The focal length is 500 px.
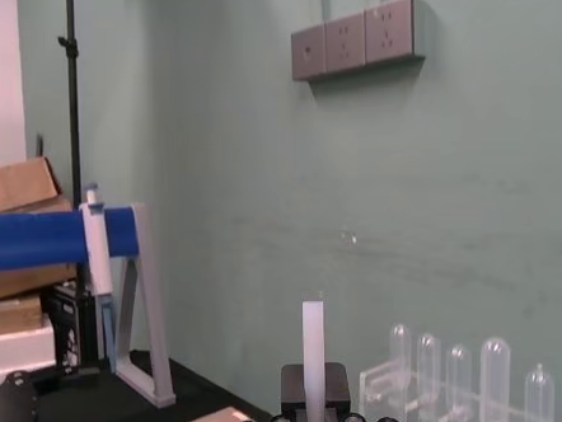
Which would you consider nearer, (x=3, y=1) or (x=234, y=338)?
(x=234, y=338)

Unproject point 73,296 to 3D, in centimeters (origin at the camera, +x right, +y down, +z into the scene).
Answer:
(-69.9, 28.8, 168.3)

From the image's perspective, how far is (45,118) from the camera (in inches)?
85.35

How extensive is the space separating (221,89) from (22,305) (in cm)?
106.3

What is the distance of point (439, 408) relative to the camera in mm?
303

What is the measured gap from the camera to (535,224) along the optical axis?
0.647 metres

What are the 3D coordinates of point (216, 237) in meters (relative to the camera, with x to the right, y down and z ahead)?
(-0.155, 0.063, 1.214)

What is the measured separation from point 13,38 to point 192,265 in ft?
5.678

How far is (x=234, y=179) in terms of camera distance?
1.139 m

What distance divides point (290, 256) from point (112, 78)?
37.66 inches

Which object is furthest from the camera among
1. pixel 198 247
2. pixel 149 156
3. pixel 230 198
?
pixel 149 156

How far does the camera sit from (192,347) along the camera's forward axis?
1.351 metres

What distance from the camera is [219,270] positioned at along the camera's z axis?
48.08 inches

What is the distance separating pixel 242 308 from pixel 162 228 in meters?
0.402

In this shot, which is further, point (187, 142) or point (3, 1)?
point (3, 1)

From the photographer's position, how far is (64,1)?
1896 mm

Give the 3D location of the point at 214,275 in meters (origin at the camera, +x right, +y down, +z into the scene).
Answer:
(-0.165, 0.158, 1.238)

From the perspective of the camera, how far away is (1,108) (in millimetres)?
2326

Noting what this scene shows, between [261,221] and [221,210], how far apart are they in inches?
5.93

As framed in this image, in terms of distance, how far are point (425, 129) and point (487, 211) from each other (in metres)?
0.157

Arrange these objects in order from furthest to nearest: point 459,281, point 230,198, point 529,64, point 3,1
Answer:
point 3,1
point 230,198
point 459,281
point 529,64

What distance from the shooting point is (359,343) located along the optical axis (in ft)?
2.939

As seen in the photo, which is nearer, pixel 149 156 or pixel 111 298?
pixel 111 298
